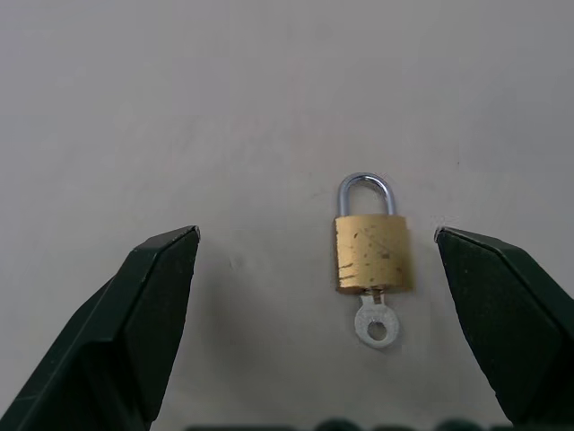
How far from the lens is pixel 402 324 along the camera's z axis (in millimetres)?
105

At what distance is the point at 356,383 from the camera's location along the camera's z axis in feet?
0.329

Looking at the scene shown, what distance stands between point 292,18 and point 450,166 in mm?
97

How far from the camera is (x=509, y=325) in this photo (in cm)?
6.9

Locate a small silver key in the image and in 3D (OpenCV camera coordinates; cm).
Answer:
(374, 325), at (2.7, 3.3, 10.7)

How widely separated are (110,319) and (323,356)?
0.208 feet

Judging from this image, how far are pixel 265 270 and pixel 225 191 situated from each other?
3.1 cm

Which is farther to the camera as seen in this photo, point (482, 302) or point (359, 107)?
point (359, 107)

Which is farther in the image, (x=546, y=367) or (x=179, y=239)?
(x=179, y=239)

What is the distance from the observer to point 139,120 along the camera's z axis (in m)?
0.134

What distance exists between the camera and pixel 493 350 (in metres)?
0.074

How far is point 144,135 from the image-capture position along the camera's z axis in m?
0.132

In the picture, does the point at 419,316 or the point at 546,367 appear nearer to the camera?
the point at 546,367

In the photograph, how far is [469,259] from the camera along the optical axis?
8.4cm

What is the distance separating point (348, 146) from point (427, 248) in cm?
4.6

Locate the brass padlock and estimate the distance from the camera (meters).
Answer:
(374, 253), 0.110 meters

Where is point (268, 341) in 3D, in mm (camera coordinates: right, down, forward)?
(-5, 37, 103)

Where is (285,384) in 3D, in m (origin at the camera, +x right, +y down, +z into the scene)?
(0.000, 0.047, 0.099)

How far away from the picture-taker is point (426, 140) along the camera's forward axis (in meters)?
0.134
